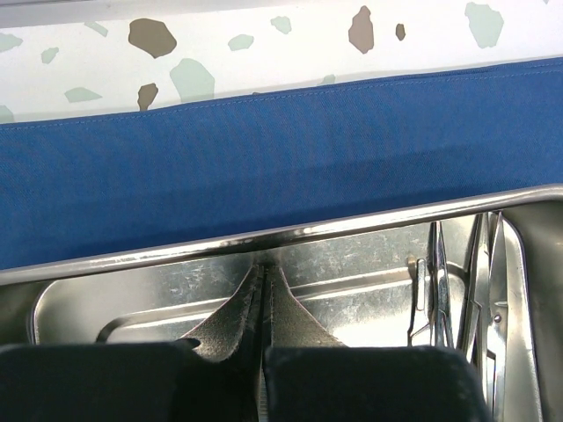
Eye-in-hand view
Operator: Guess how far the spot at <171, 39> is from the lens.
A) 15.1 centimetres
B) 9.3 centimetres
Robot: A
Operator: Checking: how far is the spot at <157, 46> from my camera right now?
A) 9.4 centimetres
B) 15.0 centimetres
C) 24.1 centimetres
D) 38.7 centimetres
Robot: B
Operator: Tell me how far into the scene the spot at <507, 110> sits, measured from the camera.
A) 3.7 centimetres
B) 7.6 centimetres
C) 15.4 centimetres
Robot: C
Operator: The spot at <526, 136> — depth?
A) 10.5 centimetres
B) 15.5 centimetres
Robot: B
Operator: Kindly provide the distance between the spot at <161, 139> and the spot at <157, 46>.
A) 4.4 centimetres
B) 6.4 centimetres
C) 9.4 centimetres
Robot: A
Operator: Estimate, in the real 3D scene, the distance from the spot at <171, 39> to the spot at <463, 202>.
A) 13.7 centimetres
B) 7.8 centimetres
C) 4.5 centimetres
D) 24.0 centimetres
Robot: A
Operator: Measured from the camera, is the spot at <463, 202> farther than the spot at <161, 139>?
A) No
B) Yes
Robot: A
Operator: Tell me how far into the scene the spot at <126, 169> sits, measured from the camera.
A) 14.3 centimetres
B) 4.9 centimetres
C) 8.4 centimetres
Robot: A
